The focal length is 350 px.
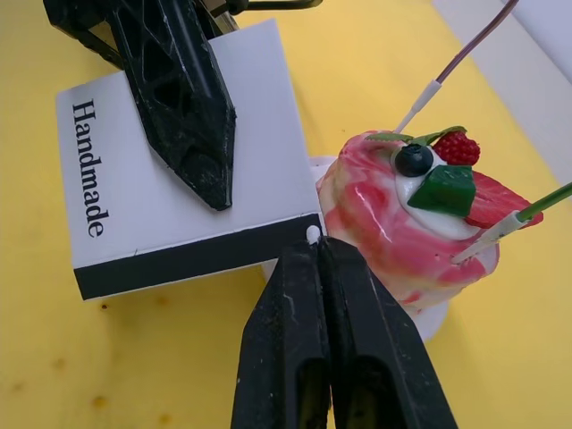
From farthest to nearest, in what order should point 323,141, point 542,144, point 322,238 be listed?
point 542,144, point 323,141, point 322,238

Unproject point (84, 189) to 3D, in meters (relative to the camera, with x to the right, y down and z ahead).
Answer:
(-0.065, -0.007, 0.113)

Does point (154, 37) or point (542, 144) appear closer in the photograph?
point (154, 37)

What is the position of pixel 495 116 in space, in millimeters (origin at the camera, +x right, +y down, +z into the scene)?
(232, -104, 380)

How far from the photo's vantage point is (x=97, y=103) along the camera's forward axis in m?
0.117

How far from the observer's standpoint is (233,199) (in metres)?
0.109

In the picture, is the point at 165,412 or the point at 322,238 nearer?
the point at 322,238

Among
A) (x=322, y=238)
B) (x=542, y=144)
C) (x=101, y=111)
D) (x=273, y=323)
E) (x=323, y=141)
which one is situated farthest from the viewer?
(x=542, y=144)

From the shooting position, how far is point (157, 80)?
10.7 centimetres

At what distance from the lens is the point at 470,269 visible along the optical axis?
13.0 centimetres

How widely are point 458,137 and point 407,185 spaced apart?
0.030m

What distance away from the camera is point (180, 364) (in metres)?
0.143

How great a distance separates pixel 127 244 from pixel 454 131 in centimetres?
13.0

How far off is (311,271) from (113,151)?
3.15 inches

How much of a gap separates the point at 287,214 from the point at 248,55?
0.054 metres

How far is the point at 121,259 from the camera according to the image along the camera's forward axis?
0.357ft

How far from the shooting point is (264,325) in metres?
0.064

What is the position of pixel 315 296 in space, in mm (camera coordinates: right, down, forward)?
(6, 17, 68)

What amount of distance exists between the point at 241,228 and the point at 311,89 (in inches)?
7.55

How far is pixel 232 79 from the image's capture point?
0.373 feet

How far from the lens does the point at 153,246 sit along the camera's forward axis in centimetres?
10.9

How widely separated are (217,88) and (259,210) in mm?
40

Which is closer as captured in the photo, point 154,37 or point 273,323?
point 273,323
